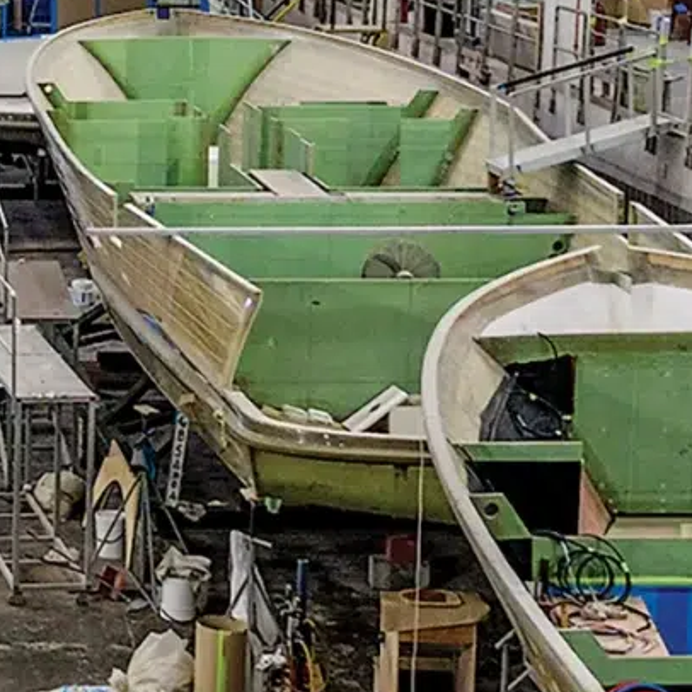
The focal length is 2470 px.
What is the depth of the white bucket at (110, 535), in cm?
1410.9
